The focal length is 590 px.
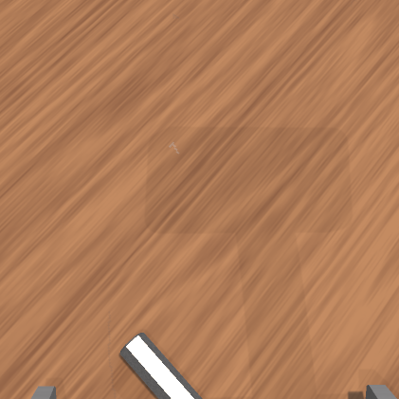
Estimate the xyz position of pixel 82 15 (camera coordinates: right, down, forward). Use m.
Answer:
(-0.040, -0.062, 0.199)

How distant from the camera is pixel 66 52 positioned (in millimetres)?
193

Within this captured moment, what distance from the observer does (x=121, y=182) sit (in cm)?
17.8

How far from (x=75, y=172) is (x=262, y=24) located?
0.275 ft

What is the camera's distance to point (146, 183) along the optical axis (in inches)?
7.03

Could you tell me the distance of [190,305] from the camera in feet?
0.545

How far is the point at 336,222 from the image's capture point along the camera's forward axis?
0.594ft

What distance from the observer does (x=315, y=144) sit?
0.191 meters

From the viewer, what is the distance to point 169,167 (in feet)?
0.596

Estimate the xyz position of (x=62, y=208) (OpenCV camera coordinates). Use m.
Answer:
(-0.040, 0.002, 0.172)

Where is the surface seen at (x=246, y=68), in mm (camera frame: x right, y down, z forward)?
(15, -43, 199)

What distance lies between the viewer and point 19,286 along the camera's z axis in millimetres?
162

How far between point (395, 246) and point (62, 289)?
3.89 inches

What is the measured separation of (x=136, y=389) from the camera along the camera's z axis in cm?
15.6
